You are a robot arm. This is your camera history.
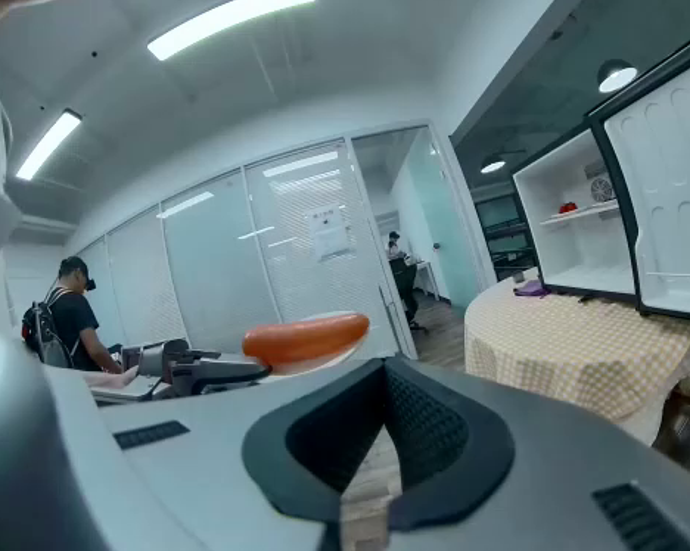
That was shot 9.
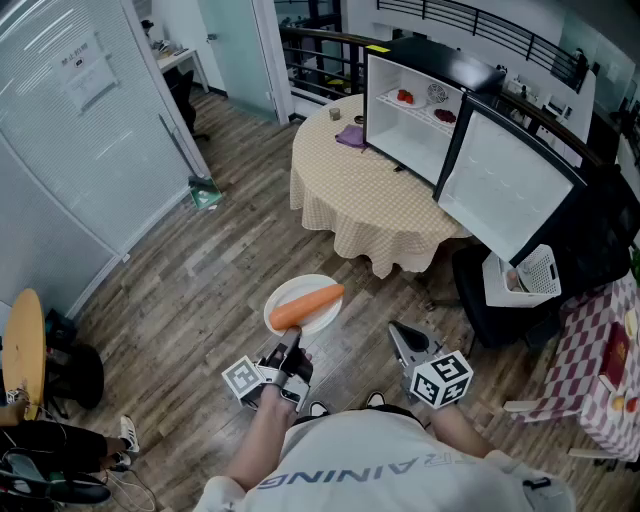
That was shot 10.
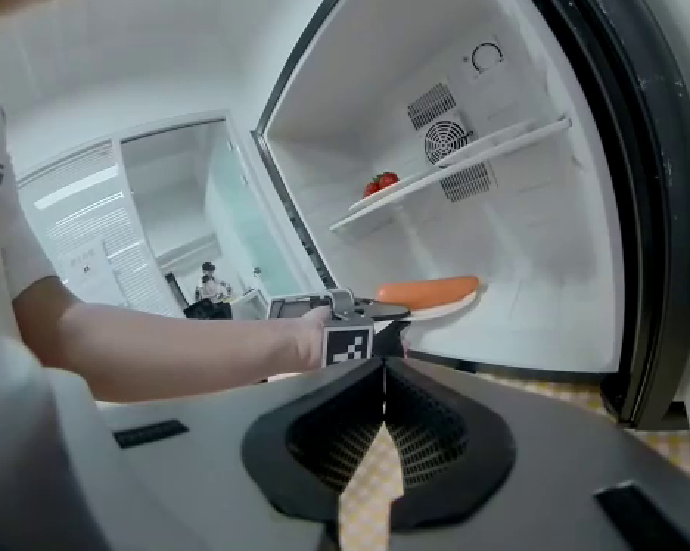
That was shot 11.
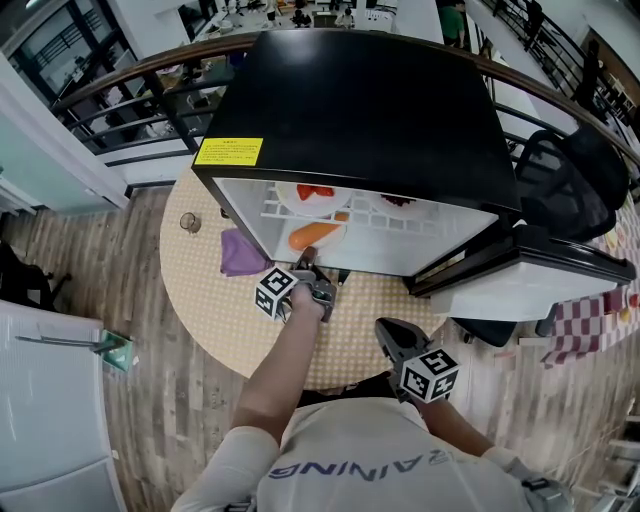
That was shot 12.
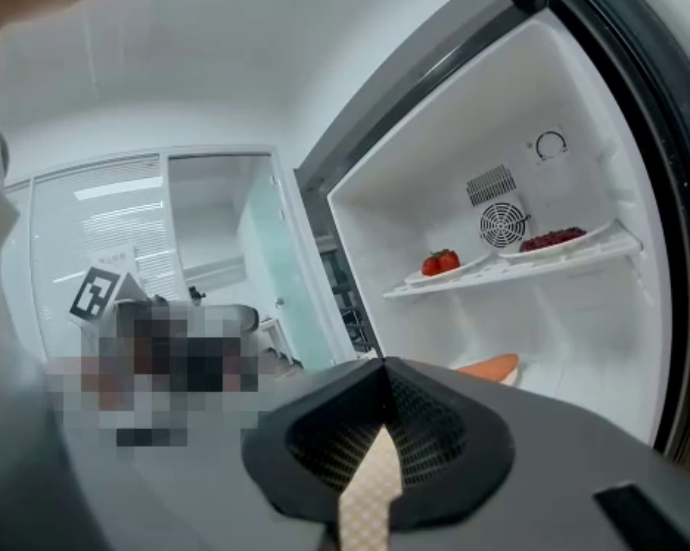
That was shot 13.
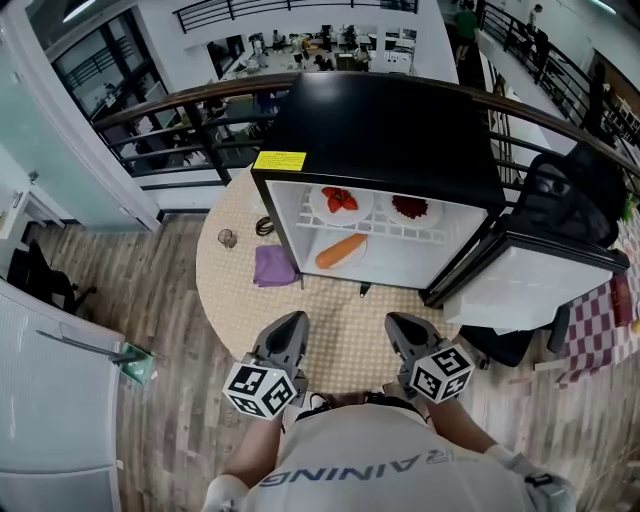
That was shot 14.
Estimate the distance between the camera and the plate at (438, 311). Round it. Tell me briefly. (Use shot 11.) 1 ft or so.
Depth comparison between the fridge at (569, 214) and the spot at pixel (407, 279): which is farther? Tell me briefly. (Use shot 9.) The spot at pixel (407, 279) sits farther back.
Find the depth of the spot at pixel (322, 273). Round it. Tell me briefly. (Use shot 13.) I'd estimate 6 ft.
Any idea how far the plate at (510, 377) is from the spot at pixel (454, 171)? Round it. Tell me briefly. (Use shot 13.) It's about 1 ft.
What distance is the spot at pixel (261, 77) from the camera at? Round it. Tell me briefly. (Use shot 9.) 6 ft.
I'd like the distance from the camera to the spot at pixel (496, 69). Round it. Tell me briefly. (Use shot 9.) It's about 3 ft away.
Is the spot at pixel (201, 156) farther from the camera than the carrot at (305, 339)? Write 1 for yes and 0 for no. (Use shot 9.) 1
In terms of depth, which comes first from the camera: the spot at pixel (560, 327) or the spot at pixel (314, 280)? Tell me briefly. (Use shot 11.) Closer: the spot at pixel (560, 327)
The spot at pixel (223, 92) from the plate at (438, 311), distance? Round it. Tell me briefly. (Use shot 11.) It's about 7 ft.
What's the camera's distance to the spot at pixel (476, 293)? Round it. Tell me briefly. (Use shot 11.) Estimated at 1 ft.
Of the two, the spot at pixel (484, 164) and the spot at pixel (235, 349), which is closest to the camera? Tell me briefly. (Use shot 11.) That's the spot at pixel (235, 349).
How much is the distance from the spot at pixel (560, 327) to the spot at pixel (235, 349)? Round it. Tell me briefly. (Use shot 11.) Roughly 1 ft.
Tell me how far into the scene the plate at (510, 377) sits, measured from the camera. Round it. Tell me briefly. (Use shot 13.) Approximately 1 ft.
